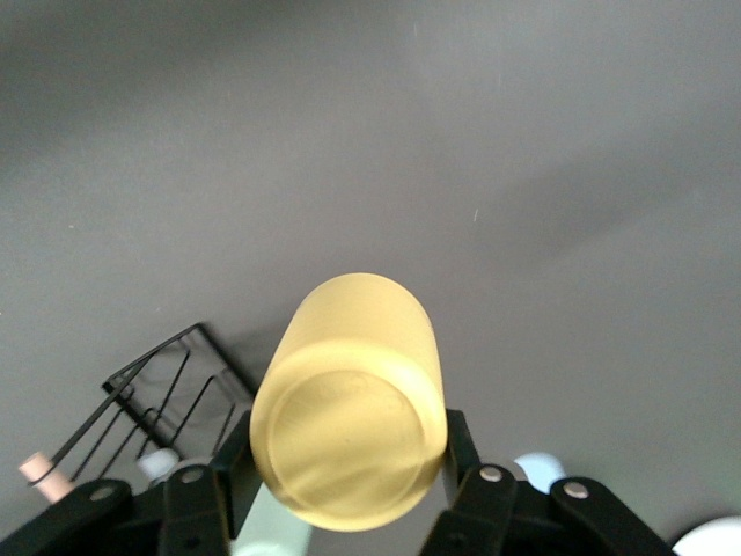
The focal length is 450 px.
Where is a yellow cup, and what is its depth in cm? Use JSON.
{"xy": [353, 395], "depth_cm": 12.6}
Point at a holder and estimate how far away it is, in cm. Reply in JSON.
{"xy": [162, 388], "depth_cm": 48.6}
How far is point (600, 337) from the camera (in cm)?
48.0
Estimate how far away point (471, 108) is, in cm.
39.9
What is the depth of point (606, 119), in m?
0.406
